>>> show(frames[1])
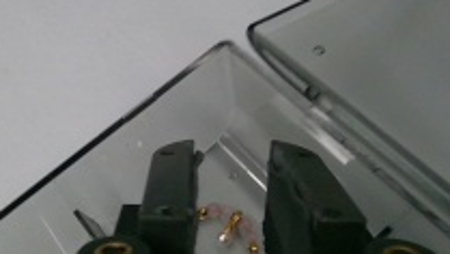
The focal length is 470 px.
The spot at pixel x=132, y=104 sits 7.0 in from the camera.
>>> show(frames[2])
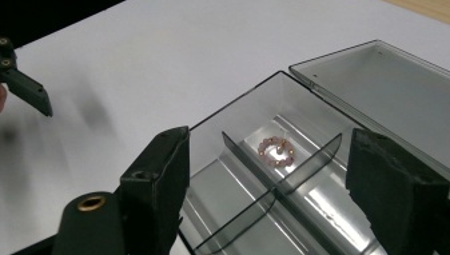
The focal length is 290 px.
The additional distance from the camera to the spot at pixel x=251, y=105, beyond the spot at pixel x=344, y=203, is 1.2 in.
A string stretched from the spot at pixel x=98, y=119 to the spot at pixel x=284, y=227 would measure 8.3 in.
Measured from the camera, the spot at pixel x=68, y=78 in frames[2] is 14.1 in away.
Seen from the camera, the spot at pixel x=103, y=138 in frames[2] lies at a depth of 10.9 in.
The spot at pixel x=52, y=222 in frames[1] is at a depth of 4.9 in.
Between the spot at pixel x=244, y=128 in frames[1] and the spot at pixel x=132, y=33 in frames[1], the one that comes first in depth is the spot at pixel x=244, y=128 in frames[1].
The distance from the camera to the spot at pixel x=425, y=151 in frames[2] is 7.7 in.
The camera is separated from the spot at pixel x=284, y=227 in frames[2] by 7.3 in.
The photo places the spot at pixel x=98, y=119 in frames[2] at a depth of 11.7 in.
